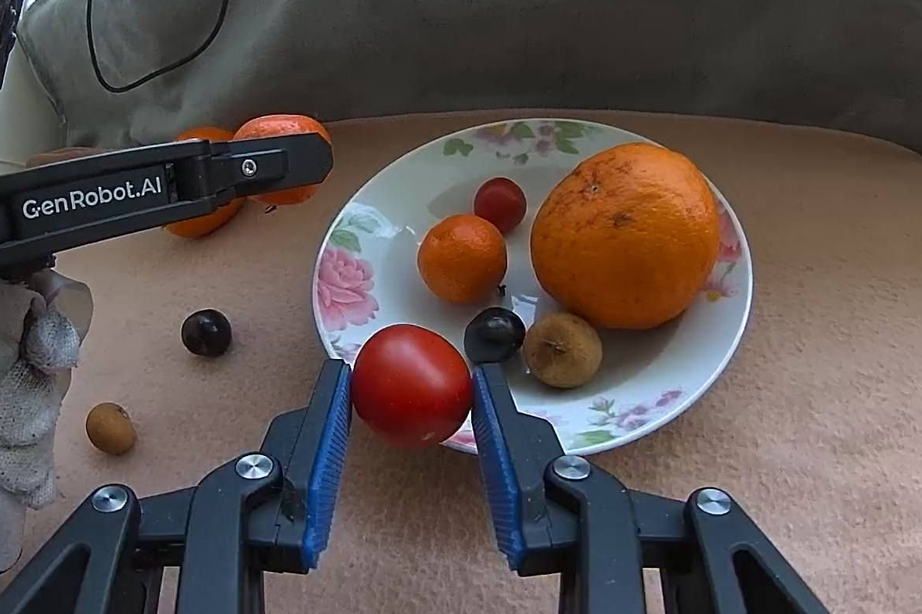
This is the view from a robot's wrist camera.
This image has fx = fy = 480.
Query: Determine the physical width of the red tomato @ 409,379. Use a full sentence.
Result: The width of the red tomato @ 409,379 is 3.1cm.
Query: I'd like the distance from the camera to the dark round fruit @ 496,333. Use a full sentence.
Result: From the lens, the dark round fruit @ 496,333 is about 17.0cm away.
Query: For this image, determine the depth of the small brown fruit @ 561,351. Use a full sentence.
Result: From the lens, the small brown fruit @ 561,351 is about 15.0cm away.
